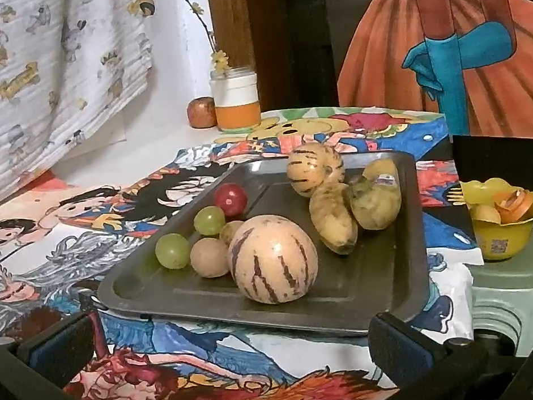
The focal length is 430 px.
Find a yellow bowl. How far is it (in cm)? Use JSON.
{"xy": [504, 234], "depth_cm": 59.9}
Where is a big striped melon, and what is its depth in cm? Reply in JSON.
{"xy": [272, 259], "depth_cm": 21.9}
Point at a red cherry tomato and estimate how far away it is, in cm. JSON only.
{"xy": [229, 198], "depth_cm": 35.9}
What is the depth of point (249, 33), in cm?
72.9
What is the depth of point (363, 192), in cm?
26.5
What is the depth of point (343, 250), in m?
0.263
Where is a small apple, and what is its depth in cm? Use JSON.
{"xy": [200, 111], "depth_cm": 75.2}
